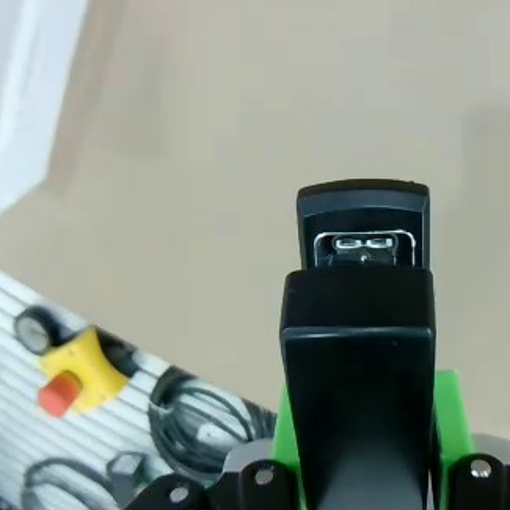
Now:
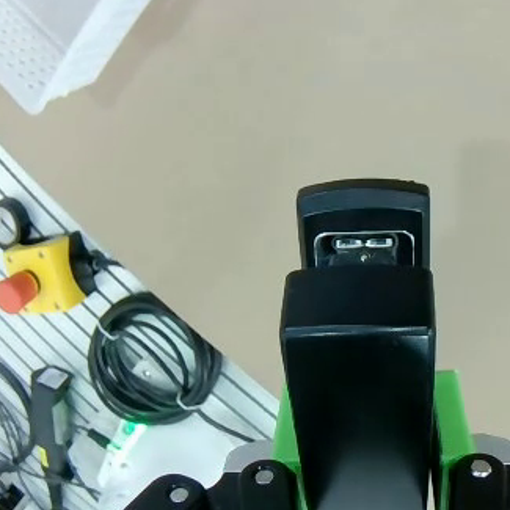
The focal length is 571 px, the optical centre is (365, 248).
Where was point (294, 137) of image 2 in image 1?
[245, 168]
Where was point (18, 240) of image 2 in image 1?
[50, 344]
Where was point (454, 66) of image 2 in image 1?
[380, 37]
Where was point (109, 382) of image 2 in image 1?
[177, 453]
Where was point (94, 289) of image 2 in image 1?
[137, 368]
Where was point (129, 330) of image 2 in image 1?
[182, 399]
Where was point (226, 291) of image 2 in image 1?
[237, 342]
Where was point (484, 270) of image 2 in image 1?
[491, 244]
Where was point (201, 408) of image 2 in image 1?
hidden
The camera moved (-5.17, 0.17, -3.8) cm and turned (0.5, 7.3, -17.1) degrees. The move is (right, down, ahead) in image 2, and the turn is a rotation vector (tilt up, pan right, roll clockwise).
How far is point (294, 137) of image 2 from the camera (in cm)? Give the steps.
In image 1: (245, 168)
Lens distortion: small
Without the rotation = (245, 168) rotated by (-0.5, -7.3, 17.1) degrees = (197, 127)
Parallax in x = 197 - 294 = -97 px
Pixels from centre = 197 - 365 = -168 px
Depth = (focal length × move right - pixels from centre × move ahead) / parallax = (571 × (-5.17) - (-168) × (-3.8)) / (-97) = (-2952.07 - 638.4) / (-97) = -3590.47 / (-97) = 37.0 cm
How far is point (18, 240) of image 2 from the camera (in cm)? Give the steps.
In image 1: (50, 344)
Lens distortion: too large to triangulate
Depth by eye ≈ 55.8 cm
